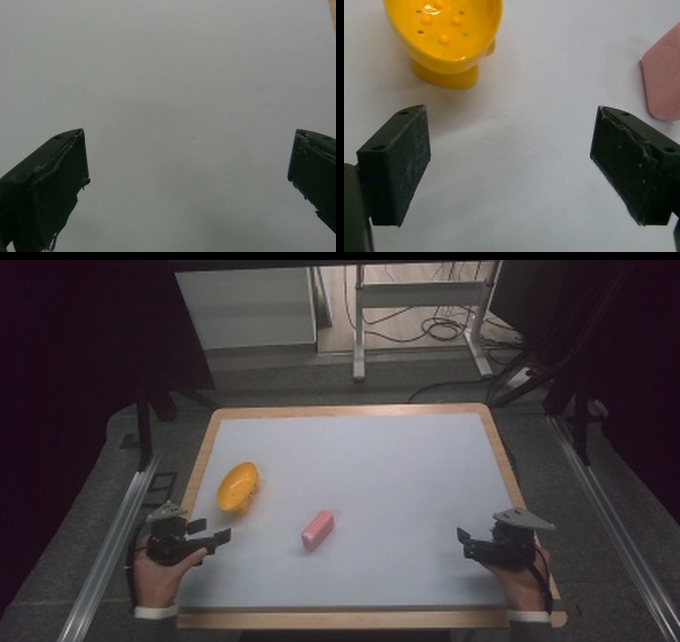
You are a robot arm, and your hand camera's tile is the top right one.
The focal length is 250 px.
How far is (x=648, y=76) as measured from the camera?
0.791ft

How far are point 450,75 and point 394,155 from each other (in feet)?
0.35

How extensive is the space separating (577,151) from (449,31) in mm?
128

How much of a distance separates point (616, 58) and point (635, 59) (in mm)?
23

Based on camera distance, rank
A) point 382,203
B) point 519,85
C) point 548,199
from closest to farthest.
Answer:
point 382,203 < point 548,199 < point 519,85

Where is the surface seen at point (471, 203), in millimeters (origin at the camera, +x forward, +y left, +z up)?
(147, 24, -46)

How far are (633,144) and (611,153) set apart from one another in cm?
1.4

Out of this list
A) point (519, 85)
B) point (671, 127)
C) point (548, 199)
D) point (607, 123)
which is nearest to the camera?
point (607, 123)

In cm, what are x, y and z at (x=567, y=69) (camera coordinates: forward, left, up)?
(22.8, -4.9, 5.0)

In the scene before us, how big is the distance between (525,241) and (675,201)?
0.299ft

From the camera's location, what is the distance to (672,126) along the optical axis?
23.3cm

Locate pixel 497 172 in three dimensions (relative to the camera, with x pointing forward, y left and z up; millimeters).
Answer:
(161, 10, -30)

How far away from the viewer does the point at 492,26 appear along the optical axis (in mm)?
160

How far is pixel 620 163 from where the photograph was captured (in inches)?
3.63

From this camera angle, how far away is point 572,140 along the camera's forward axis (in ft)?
0.63

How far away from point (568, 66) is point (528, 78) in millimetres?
45

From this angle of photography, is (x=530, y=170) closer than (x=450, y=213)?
No

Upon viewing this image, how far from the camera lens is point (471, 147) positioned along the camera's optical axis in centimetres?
16.4

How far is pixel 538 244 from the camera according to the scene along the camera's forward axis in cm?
14.8

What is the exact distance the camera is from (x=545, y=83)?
0.694 ft

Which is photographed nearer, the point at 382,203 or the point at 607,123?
the point at 382,203

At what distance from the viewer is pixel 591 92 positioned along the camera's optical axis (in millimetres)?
223

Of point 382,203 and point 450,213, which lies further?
point 450,213
